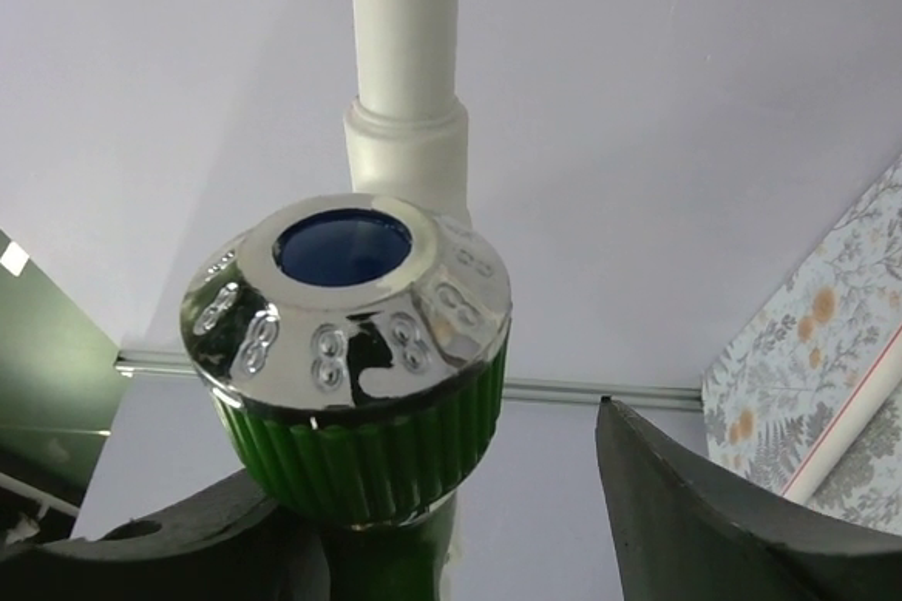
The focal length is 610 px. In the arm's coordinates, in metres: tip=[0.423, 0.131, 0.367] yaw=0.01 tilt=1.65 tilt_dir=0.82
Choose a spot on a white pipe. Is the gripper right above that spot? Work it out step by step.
White pipe: pixel (406, 118)
Going straight down, the gripper lands: right of the picture
Gap right in the picture: about 0.071 m, ignoring height (the point only appears left of the landing spot because of the viewpoint)
Gap up in the picture: about 0.012 m
Picture right, in the arm's axes = (cos(yaw), sin(yaw)) = (cos(0.01), sin(0.01)) = (1.000, 0.010)
Picture up, in the arm's axes = (-sin(yaw), cos(yaw)) = (-0.010, 1.000)
Move = gap right * picture right + gap up * picture up = 0.071 * (1.000, 0.010) + 0.012 * (-0.010, 1.000) = (0.071, 0.013) m
Goal = tip + move = (0.423, 0.131) + (0.071, 0.013) = (0.494, 0.144) m
Length of the move = sqrt(0.071^2 + 0.013^2) = 0.072 m
Lined up (within 0.02 m)? 0.072 >= 0.02, so no
